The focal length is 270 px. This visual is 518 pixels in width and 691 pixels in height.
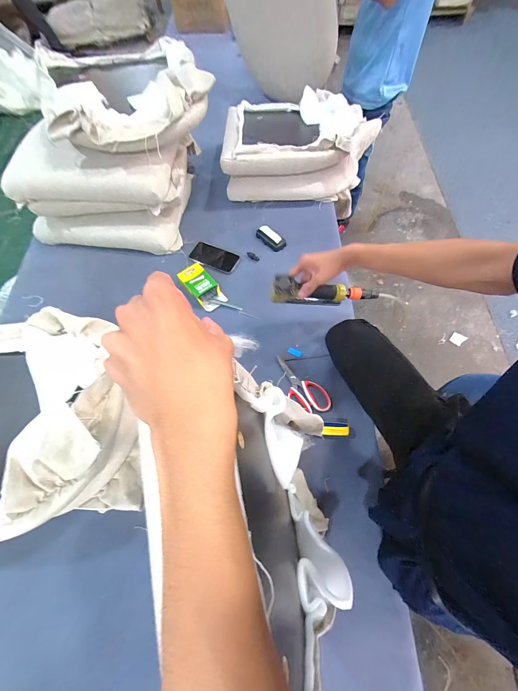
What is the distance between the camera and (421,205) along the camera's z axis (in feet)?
6.335

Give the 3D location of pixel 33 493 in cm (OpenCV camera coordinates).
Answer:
(-37.9, 25.9, 47.4)

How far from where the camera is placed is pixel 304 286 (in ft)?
1.896

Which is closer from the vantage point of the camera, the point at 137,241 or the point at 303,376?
the point at 303,376

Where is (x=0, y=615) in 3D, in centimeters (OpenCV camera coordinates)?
(-51.0, 54.5, 53.7)

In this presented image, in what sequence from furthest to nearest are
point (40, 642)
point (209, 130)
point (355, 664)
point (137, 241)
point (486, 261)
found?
point (209, 130) → point (137, 241) → point (40, 642) → point (355, 664) → point (486, 261)

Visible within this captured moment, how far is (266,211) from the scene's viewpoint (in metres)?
0.987

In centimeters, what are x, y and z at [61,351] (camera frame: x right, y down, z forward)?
(-41.2, 2.1, 61.3)

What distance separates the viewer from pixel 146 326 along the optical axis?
0.624 ft

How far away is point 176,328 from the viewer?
0.187 m

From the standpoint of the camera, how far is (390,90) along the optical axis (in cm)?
117.8

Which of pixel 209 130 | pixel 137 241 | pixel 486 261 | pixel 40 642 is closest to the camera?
pixel 486 261

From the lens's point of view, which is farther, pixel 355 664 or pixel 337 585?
pixel 355 664

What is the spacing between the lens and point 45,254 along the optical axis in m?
1.015

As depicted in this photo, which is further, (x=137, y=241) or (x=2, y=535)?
(x=137, y=241)

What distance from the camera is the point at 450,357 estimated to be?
139.1cm

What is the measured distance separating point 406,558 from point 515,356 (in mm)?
1569

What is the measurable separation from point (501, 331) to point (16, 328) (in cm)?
205.0

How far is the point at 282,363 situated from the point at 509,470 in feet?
1.725

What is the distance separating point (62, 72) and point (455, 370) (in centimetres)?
196.8

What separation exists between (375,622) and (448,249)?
0.718 meters

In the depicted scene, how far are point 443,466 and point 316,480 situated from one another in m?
0.270

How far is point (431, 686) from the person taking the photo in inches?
33.61
